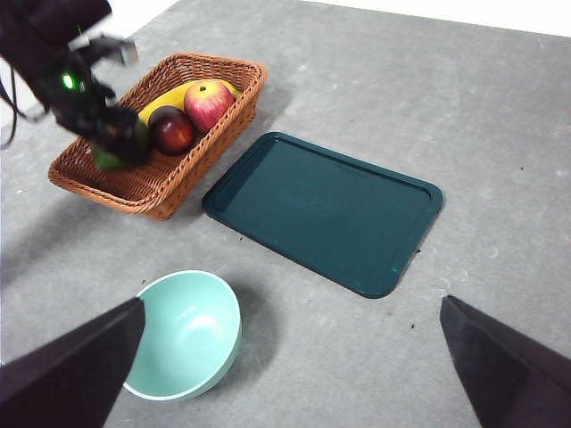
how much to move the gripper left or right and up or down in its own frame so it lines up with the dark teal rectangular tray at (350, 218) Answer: Shift 67 mm right and 104 mm down.
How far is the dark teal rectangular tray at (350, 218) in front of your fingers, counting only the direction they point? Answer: About 330 mm.
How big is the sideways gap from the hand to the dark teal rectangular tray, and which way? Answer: Looks like 67 mm right.
